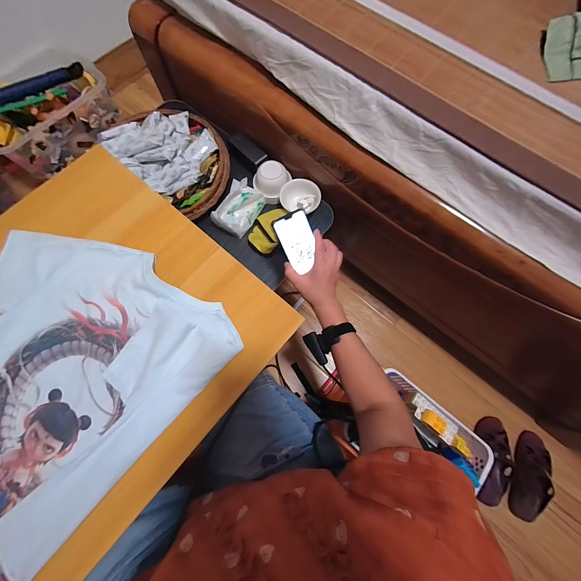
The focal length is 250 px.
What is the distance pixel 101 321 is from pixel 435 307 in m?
0.890

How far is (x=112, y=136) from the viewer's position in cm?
71.8

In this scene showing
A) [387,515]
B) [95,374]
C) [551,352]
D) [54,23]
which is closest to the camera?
[387,515]

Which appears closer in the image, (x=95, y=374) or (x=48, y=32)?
(x=95, y=374)

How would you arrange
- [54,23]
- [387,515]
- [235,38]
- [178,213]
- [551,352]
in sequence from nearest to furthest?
1. [387,515]
2. [178,213]
3. [235,38]
4. [551,352]
5. [54,23]

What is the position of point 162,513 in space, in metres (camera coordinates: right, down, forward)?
(-0.224, 0.389, 0.445)

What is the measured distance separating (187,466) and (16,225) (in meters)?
0.591

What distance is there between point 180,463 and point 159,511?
5.76 inches

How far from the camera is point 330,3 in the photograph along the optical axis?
0.529 metres

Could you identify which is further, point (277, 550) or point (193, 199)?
point (193, 199)

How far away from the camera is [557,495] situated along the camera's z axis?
0.797 metres

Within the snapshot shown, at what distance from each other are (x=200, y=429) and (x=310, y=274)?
0.330 m

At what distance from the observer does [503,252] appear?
19.73 inches

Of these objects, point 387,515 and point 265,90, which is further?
point 265,90

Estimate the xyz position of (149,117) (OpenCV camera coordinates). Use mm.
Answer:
(-411, -506, 744)

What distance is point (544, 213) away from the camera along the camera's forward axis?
1.481 feet

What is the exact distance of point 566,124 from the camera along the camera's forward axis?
16.90 inches

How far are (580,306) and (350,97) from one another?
23.68 inches

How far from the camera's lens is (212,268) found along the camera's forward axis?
0.477m

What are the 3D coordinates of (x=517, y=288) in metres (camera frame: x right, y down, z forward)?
(0.463, -0.004, 0.519)

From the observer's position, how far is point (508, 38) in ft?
1.634

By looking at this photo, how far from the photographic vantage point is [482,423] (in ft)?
2.813

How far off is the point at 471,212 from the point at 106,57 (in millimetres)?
1629
